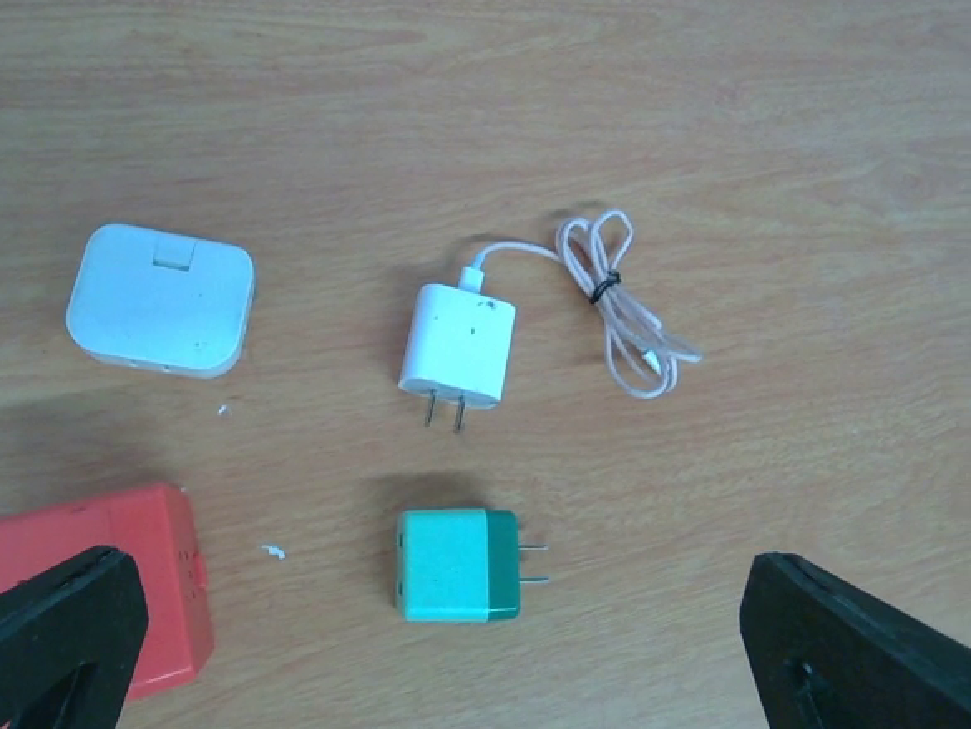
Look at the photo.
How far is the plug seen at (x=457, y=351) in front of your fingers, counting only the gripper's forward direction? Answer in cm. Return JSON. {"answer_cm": 16.9}
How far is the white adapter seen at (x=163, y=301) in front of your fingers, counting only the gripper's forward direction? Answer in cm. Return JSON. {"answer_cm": 16.5}
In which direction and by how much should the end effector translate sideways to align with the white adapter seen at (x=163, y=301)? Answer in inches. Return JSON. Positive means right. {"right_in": -4.4}
